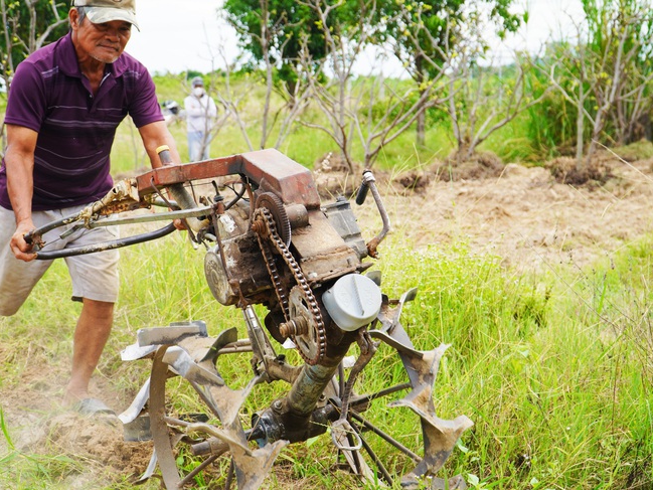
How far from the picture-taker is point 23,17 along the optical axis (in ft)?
28.7

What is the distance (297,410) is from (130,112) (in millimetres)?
1690

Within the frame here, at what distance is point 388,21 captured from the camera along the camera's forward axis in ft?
28.2

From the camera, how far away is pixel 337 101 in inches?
270

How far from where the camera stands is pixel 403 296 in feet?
7.96

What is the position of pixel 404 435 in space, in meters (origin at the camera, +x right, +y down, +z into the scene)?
(0.31, 0.75, 2.91)

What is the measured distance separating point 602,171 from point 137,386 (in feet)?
18.3

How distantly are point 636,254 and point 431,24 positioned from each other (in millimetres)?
4683

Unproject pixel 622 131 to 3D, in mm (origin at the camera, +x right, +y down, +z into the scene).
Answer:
(3502, -1346, 8781)

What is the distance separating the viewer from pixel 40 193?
3259 millimetres

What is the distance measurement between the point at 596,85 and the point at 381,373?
16.7 ft

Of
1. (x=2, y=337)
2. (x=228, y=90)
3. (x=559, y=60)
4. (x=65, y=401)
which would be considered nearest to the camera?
(x=65, y=401)

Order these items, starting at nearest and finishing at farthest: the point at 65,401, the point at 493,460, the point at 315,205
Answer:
1. the point at 315,205
2. the point at 493,460
3. the point at 65,401

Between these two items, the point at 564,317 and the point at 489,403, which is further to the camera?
the point at 564,317

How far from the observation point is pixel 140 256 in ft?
15.9

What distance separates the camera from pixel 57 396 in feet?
12.0

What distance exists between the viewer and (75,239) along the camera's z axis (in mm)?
3321

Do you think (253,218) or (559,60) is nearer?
(253,218)

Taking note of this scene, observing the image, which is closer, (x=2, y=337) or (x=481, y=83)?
(x=2, y=337)

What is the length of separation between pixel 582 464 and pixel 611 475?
12cm

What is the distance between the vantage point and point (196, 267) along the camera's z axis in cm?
439

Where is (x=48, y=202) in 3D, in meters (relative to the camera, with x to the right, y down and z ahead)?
(-1.24, -0.19, 3.28)

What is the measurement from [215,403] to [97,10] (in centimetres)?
160
